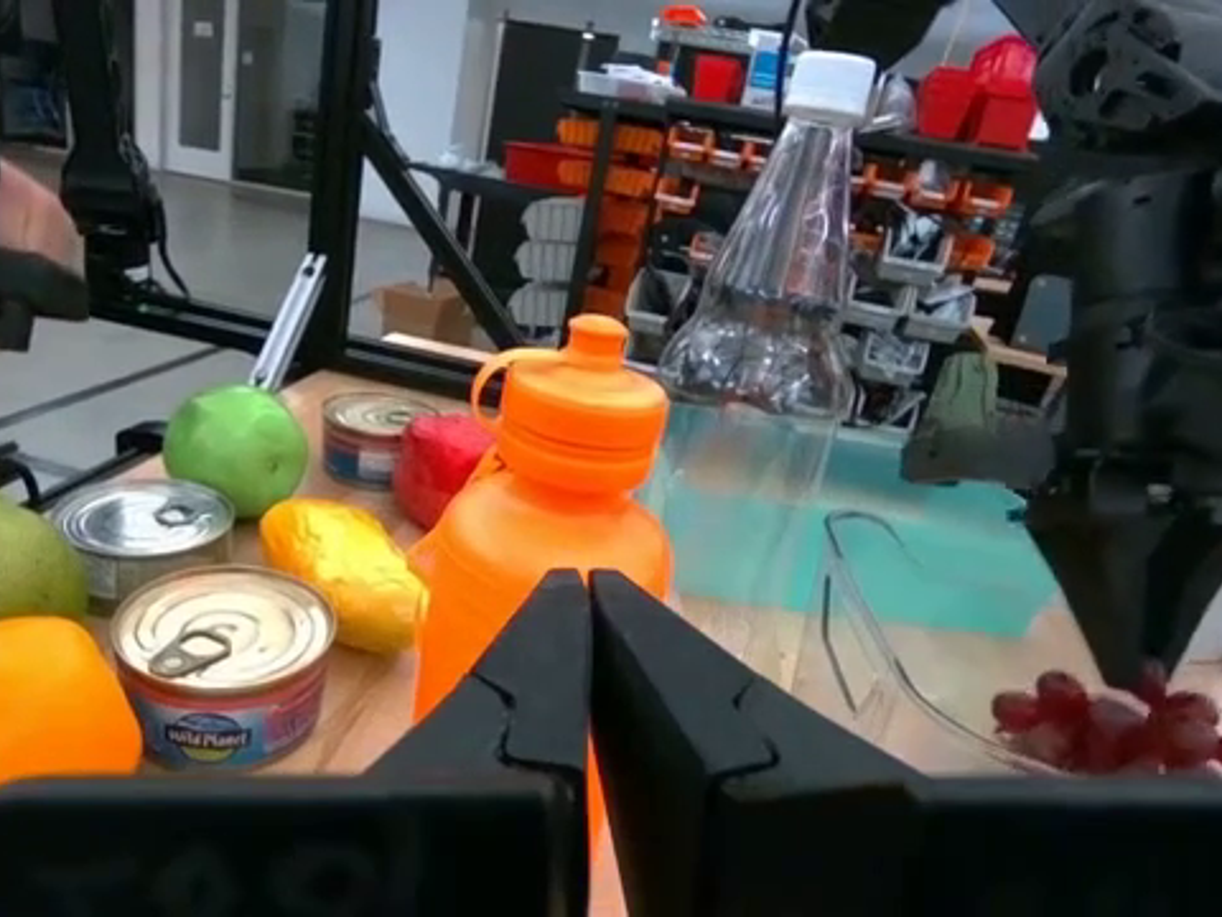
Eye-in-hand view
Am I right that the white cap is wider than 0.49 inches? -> Yes
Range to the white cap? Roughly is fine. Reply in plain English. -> Seen from the camera, the white cap lies at a depth of 12 inches.
